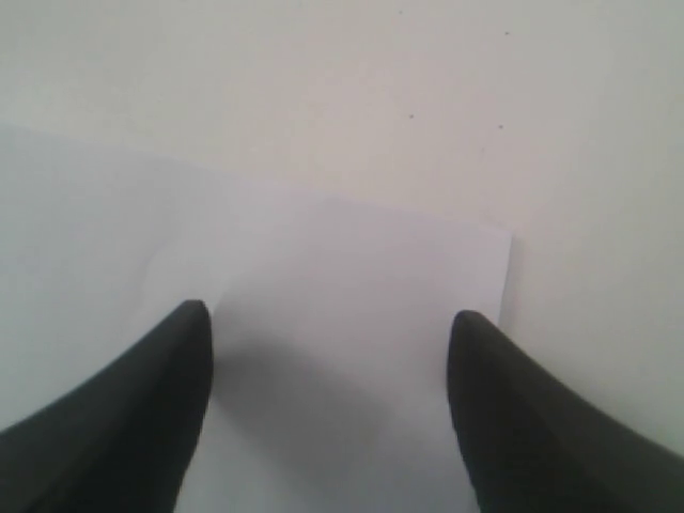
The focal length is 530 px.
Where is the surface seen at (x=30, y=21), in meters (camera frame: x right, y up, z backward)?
(-0.082, 0.056, -0.140)

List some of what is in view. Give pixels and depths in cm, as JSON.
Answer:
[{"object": "paper", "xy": [321, 278], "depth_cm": 13.3}]

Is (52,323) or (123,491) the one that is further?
(52,323)

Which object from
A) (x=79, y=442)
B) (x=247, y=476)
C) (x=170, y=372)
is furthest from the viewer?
(x=247, y=476)

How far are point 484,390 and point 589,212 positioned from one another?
0.065 meters

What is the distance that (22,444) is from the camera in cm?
6.7

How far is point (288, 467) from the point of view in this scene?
0.127m

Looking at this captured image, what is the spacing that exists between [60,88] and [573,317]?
144 millimetres

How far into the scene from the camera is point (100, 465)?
0.066m

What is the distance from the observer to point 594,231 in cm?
13.7

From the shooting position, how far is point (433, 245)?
0.443ft

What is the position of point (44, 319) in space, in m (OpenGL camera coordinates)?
(-0.072, -0.021, -0.130)

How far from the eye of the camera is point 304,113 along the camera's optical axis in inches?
5.48

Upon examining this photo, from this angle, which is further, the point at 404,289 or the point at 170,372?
the point at 404,289

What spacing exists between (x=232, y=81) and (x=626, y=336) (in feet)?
0.395

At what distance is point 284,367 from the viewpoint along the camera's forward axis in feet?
0.426

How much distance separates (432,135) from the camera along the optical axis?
0.457 ft
